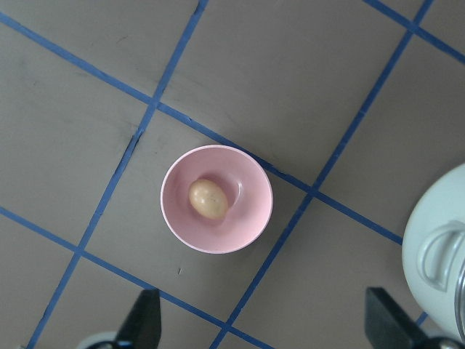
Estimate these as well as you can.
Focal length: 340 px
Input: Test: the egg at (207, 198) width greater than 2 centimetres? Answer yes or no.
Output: Yes.
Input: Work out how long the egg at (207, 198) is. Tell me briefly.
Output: around 5.9 centimetres
